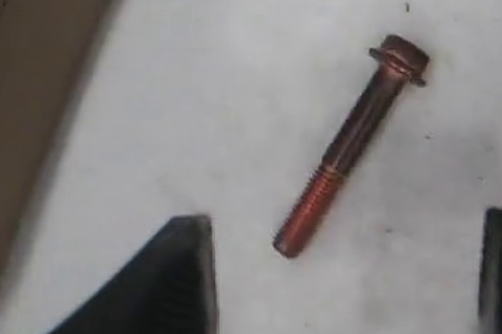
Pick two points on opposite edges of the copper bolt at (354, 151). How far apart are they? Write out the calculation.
Actual size ≈ 7.2 cm
Opposite edges: (306, 247), (410, 42)
Size in pixels = √((410 − 306)² + (247 − 42)²) = 230 px
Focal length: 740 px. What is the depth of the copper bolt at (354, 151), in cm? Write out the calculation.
Distance from the camera = focal length × actual size ÷ size in pixels = 740 × 7.2 ÷ 230 = 23.2 cm
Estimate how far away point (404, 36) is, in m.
0.248
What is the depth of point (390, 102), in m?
0.234
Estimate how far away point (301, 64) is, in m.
0.247
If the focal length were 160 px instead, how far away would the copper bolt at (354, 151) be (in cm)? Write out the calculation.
Distance from the camera = focal length × actual size ÷ size in pixels = 160 × 7.2 ÷ 230 = 5.0 cm
